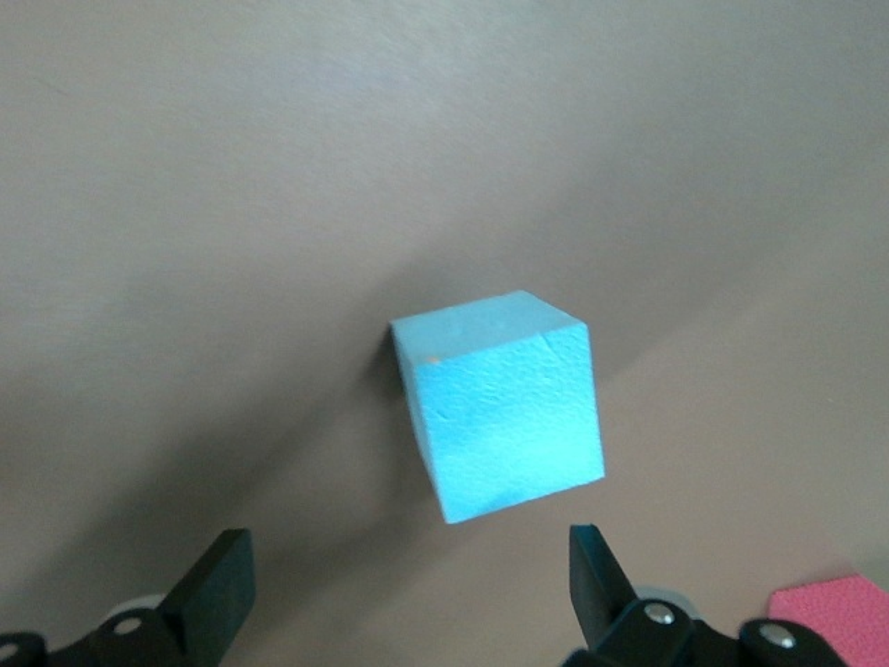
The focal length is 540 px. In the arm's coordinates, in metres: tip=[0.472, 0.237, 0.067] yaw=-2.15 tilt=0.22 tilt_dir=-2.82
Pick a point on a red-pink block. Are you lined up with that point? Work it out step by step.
Red-pink block: at (848, 610)
Going straight down, the gripper lands at: (391, 430)
Offset right in the image ≈ 0.249 m
Offset up in the image ≈ -0.126 m
Image right, in the arm's axes = (cos(yaw), sin(yaw)) = (cos(-2.15), sin(-2.15)) = (-0.547, -0.837)
Image up, in the arm's axes = (-sin(yaw), cos(yaw)) = (0.837, -0.547)
Move = offset right × image right + offset up × image up = 0.249 × (-0.547, -0.837) + (-0.126) × (0.837, -0.547) = (-0.242, -0.139) m
Target = tip + move = (0.472, 0.237) + (-0.242, -0.139) = (0.230, 0.098) m
Length of the move = √((-0.242)² + (-0.139)²) = 0.279 m
Lined up (within 0.02 m)? 0.279 ≥ 0.02, so no
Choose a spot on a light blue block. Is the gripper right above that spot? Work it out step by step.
Light blue block: at (495, 368)
Going straight down, the gripper lands at: (391, 430)
Offset right in the image ≈ 0.030 m
Offset up in the image ≈ 0.045 m
Image right, in the arm's axes = (cos(yaw), sin(yaw)) = (cos(-2.15), sin(-2.15)) = (-0.547, -0.837)
Image up, in the arm's axes = (-sin(yaw), cos(yaw)) = (0.837, -0.547)
Move = offset right × image right + offset up × image up = 0.030 × (-0.547, -0.837) + 0.045 × (0.837, -0.547) = (0.021, -0.050) m
Target = tip + move = (0.472, 0.237) + (0.021, -0.050) = (0.493, 0.187) m
Length of the move = √(0.021² + (-0.050)²) = 0.054 m
Lined up (within 0.02 m)? 0.054 ≥ 0.02, so no
